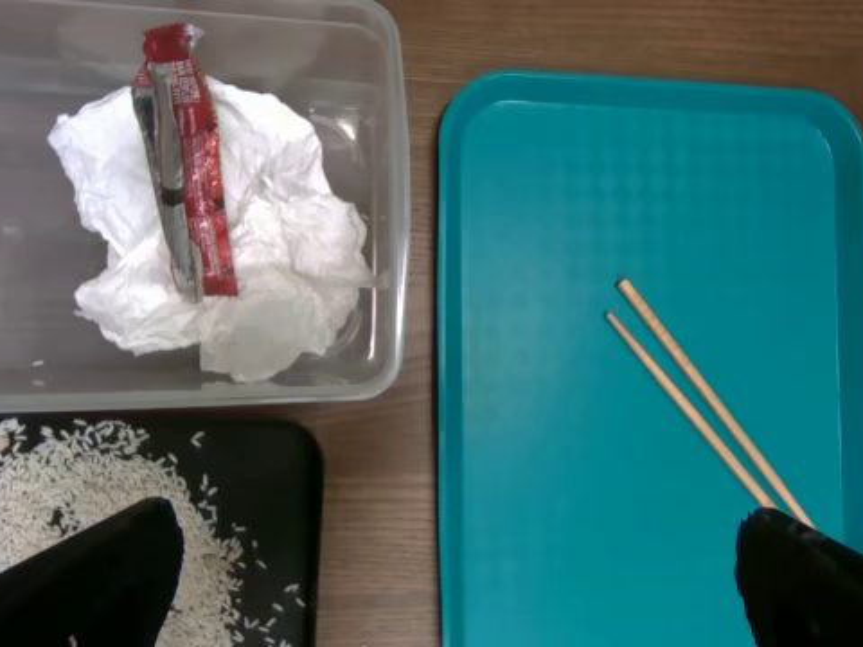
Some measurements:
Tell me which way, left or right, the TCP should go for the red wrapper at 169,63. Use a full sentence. To line up with the red wrapper at 169,63, the gripper must shift left.
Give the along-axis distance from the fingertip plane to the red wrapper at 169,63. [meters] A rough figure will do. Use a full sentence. The remaining forward travel before the fingers are even with the red wrapper at 169,63 is 0.20 meters.
